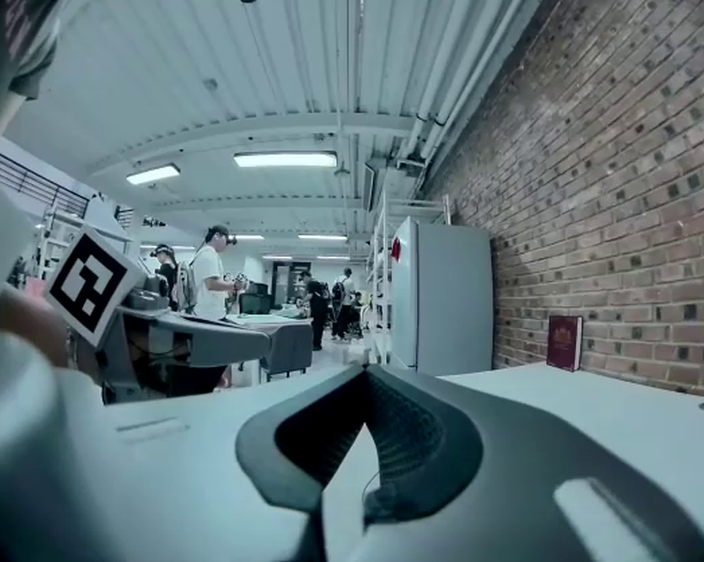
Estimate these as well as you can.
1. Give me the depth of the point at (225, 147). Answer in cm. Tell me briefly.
In this image, the depth of the point at (225, 147) is roughly 207.0 centimeters.
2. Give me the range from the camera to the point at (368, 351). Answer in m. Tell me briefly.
Seen from the camera, the point at (368, 351) lies at a depth of 2.985 meters.
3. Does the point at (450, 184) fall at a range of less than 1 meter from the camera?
No
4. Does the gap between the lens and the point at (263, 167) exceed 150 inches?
No
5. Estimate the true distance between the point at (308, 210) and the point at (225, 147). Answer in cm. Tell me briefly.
The real-world distance between the point at (308, 210) and the point at (225, 147) is approximately 190.0 centimeters.
